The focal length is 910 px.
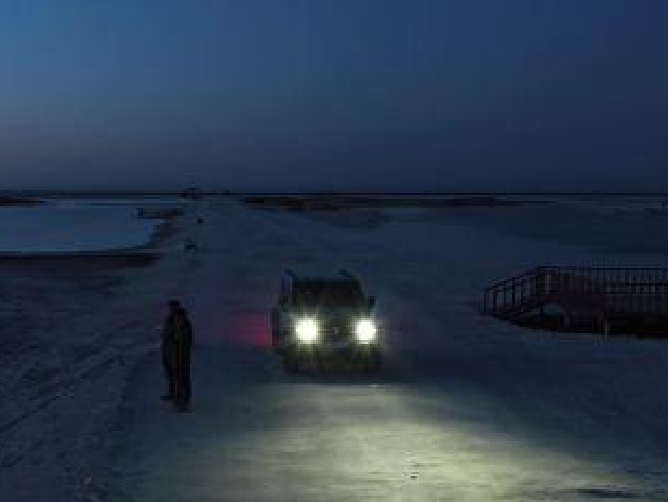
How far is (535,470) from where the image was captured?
13463mm

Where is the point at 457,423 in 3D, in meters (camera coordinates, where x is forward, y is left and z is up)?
(16.46, -2.07, -2.98)

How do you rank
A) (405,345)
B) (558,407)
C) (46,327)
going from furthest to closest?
(46,327) → (405,345) → (558,407)

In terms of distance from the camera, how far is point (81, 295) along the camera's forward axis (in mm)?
41448

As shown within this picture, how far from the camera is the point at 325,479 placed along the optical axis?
12.5m

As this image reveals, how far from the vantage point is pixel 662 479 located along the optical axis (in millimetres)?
13454

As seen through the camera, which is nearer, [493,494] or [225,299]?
[493,494]

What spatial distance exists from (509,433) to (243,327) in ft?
43.8

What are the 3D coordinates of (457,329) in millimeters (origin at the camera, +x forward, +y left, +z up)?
(29844, -3778, -2486)

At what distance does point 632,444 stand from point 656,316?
1715cm

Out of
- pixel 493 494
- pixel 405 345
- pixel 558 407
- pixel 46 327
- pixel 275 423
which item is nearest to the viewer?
pixel 493 494

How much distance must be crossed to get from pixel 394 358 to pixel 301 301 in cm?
388

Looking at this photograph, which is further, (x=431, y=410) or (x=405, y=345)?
(x=405, y=345)

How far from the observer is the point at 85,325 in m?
31.0

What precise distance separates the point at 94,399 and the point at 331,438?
5998mm

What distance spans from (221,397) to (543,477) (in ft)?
22.6

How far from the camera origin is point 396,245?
251ft

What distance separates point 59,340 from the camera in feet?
92.6

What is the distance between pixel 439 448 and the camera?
1443 cm

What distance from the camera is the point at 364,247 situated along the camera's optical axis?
7170 cm

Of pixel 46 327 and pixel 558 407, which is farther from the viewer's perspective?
pixel 46 327

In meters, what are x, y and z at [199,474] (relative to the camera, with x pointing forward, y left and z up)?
(12.45, 1.85, -3.07)

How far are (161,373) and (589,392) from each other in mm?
9401
